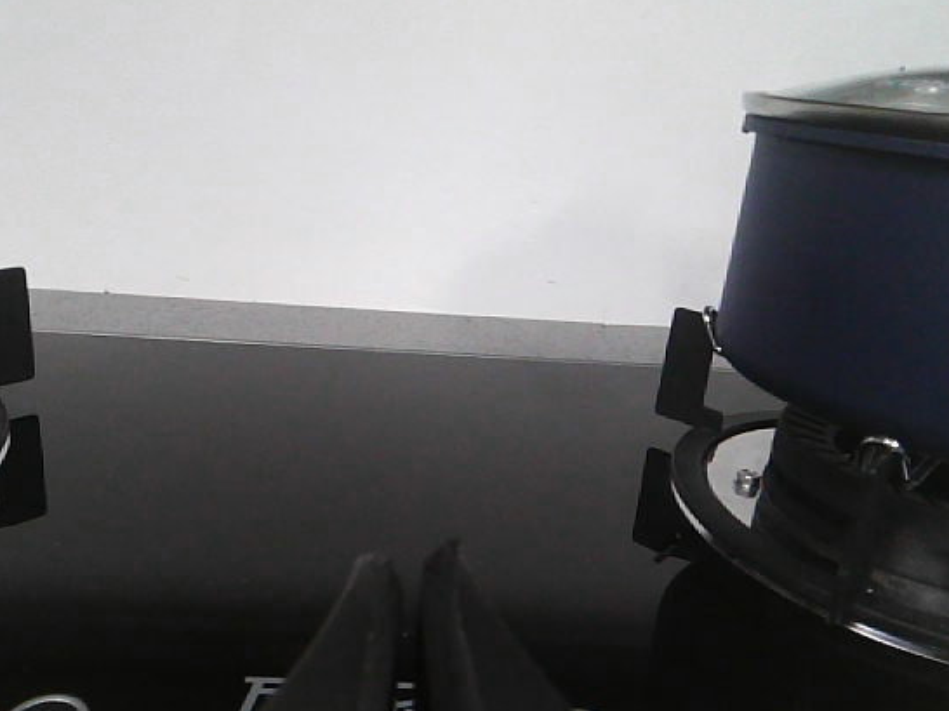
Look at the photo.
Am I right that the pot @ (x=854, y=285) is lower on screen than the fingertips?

no

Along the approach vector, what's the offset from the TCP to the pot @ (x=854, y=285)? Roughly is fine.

0.14 m

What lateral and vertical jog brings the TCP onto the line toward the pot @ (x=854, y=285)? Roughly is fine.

right 0.13 m, then up 0.01 m

